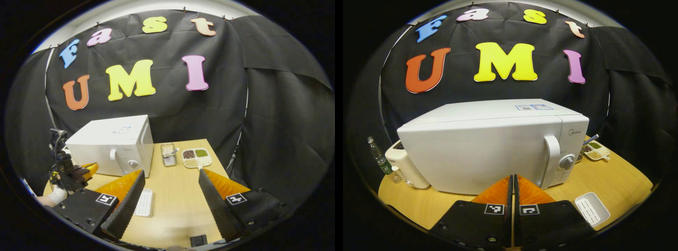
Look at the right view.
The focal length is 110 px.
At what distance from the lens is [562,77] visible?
0.592 m

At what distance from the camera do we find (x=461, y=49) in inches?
18.15

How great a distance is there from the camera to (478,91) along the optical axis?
565 mm

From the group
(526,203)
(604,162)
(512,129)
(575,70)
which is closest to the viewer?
(526,203)

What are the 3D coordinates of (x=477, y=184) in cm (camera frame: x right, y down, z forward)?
(-8.5, 16.5, 23.1)

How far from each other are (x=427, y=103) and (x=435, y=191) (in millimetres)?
510

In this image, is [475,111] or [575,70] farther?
[575,70]

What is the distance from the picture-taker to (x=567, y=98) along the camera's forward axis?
0.647 metres

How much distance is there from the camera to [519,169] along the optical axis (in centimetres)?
22.0

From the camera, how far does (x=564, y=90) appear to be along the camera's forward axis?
62.1 centimetres

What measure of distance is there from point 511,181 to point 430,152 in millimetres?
172

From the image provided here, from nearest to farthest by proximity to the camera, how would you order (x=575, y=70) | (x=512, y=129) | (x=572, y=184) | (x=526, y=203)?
(x=526, y=203) → (x=512, y=129) → (x=572, y=184) → (x=575, y=70)

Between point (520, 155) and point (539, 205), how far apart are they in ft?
0.460

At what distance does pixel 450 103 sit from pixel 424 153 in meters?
0.441

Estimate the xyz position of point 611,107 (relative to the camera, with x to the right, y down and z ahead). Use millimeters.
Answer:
(893, -190, 681)

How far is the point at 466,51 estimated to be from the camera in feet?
1.554

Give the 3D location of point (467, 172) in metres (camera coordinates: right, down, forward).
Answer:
(-0.094, 0.116, 0.210)

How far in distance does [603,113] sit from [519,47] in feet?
2.990

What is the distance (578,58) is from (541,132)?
31.46 inches

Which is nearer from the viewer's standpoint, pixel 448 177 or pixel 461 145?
pixel 461 145

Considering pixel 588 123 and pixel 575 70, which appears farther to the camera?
pixel 575 70

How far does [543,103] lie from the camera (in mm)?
320

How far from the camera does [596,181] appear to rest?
26.3cm
